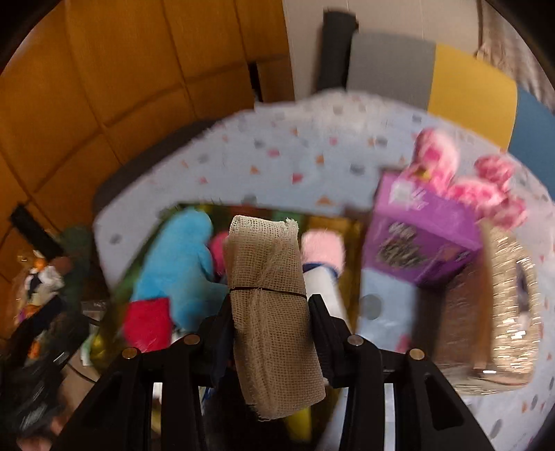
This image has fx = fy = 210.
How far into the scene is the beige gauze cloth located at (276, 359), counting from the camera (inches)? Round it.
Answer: 3
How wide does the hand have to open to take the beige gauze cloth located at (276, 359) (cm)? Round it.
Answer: 4
